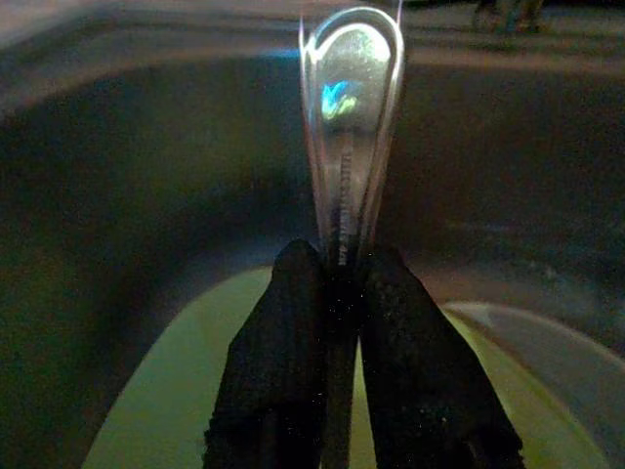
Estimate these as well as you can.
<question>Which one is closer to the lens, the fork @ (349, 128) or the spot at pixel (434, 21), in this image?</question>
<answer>Pretty sure it's the fork @ (349, 128).</answer>
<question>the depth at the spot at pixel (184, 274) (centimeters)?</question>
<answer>That's 24 cm.</answer>
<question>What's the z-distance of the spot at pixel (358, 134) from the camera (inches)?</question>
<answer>Roughly 4 in from the viewpoint.</answer>
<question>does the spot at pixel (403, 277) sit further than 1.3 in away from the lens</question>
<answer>yes</answer>
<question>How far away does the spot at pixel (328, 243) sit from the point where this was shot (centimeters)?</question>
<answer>9 cm from the camera.</answer>
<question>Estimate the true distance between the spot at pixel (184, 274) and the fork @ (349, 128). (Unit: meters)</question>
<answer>It's about 0.18 m.</answer>
